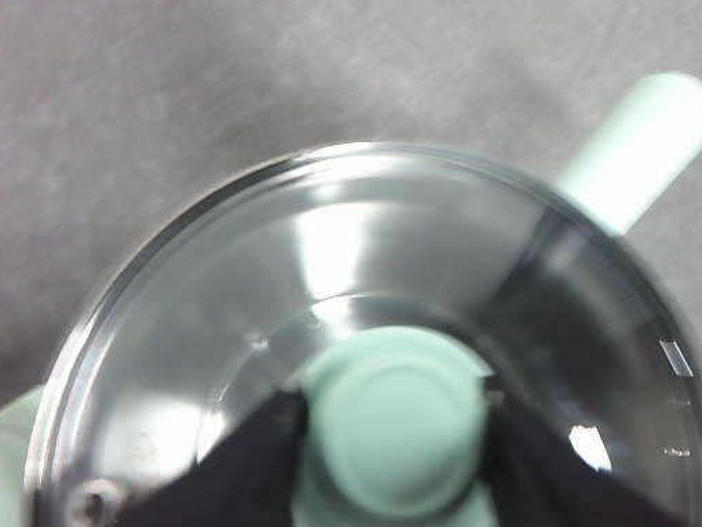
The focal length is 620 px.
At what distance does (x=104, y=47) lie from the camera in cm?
35.4

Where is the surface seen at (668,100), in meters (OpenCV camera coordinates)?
(0.105, -0.054, 0.200)

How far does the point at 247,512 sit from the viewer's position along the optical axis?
0.09m

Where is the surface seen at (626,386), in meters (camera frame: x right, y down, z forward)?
(0.073, 0.033, 0.164)

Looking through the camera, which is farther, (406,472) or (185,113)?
(185,113)

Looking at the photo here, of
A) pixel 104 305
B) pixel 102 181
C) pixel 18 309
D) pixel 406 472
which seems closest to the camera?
pixel 406 472

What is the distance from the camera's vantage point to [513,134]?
1.105 feet

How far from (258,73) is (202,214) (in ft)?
0.66

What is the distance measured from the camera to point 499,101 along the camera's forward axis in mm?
343

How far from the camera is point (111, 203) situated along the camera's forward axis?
325 mm

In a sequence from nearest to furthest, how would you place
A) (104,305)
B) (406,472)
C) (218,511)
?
(218,511) → (406,472) → (104,305)

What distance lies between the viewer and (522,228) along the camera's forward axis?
0.572ft

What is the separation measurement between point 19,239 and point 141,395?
193mm

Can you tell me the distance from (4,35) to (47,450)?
29.4 centimetres

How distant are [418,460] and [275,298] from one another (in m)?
0.08

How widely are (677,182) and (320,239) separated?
0.781ft

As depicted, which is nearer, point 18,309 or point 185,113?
point 18,309

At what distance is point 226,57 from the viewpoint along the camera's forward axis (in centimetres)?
35.2

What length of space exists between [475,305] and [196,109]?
21.9cm

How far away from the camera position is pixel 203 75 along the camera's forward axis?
1.143ft

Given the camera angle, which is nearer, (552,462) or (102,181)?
(552,462)

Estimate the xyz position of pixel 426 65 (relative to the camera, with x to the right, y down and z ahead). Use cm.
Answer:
(4.3, -11.2, 35.1)

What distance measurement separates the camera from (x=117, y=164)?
0.33 meters
